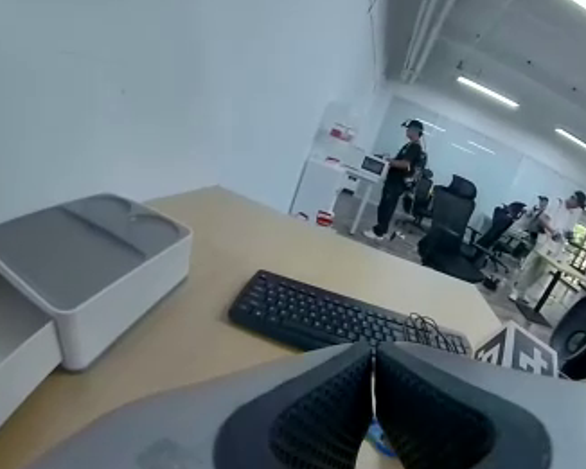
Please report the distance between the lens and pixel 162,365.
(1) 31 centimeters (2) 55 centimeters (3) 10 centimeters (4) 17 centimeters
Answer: 1
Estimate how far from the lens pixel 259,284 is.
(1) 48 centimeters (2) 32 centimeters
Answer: 1
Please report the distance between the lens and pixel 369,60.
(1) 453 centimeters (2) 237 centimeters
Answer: 2
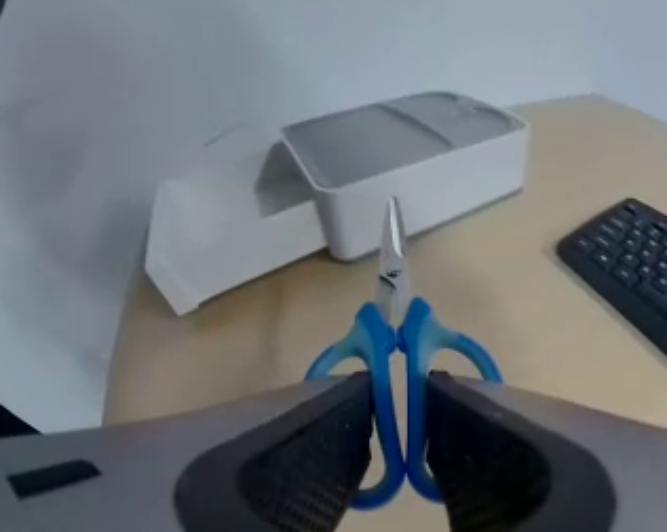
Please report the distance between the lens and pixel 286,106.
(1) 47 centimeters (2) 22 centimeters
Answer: 1
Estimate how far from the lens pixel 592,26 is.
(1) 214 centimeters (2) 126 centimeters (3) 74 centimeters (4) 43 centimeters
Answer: 4
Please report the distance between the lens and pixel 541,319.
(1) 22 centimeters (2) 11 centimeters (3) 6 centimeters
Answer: 1
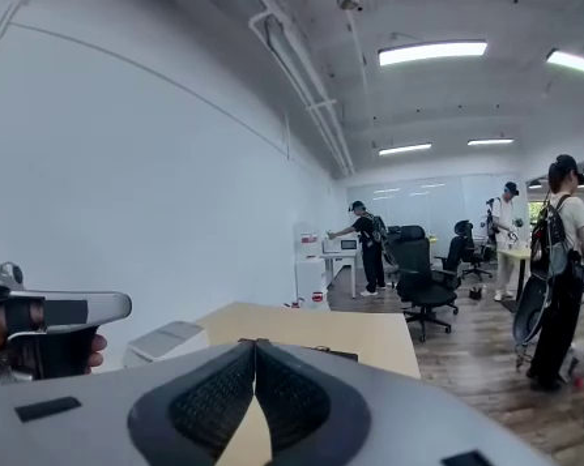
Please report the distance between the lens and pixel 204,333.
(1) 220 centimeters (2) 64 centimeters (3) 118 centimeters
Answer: 2
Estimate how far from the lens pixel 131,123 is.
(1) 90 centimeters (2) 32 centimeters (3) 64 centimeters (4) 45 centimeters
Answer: 3
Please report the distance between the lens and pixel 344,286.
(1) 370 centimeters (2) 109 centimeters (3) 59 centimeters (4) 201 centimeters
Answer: 1
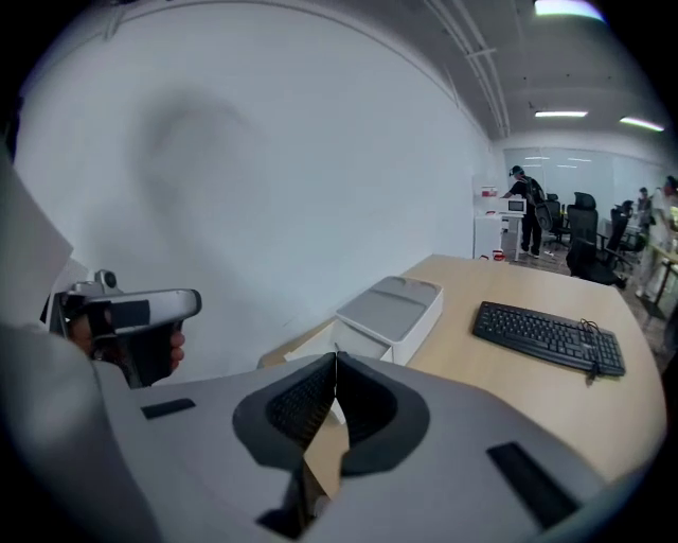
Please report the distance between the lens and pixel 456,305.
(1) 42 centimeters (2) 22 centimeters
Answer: 1
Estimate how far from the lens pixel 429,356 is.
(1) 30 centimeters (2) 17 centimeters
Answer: 1
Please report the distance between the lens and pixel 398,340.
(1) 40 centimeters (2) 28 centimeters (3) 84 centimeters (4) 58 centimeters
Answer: 2
